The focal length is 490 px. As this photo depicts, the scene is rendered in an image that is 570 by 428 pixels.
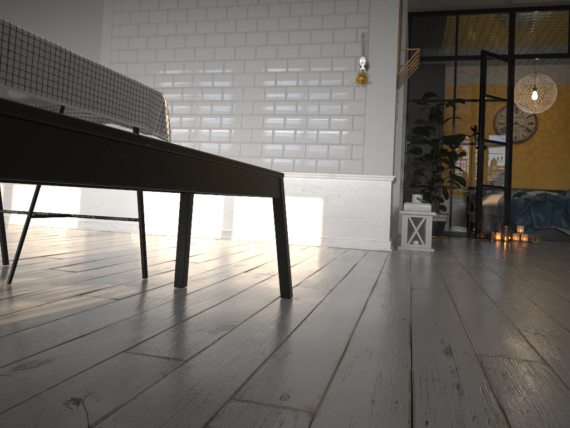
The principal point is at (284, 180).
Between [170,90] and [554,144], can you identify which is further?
[554,144]

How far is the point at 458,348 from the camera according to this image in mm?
1268

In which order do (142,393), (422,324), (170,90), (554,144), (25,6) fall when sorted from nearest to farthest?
(142,393)
(422,324)
(170,90)
(25,6)
(554,144)

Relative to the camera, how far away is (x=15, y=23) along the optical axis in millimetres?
4911

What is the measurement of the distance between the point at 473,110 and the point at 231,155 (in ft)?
12.2

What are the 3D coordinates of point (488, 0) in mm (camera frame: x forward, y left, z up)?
(6198, -2561, 2263)

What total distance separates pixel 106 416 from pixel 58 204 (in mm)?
4310

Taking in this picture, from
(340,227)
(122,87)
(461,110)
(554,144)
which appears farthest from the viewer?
(554,144)

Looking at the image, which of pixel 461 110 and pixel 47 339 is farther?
pixel 461 110

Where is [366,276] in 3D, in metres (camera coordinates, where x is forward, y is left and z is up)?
(2.45, -0.41, -0.48)

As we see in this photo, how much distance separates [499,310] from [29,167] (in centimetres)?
167

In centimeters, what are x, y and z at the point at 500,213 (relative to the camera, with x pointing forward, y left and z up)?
(617, -269, -41)

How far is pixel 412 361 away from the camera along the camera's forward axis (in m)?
1.14

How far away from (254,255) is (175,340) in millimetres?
1922

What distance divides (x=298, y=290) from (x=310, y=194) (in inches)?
83.5

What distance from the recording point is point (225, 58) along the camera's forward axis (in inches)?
170

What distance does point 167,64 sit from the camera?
444 centimetres

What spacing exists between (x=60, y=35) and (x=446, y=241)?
14.7 feet

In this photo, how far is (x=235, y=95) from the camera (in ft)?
14.0

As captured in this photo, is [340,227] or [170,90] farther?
[170,90]

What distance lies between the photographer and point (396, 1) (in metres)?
3.97

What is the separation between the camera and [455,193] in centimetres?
644

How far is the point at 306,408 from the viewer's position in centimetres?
85
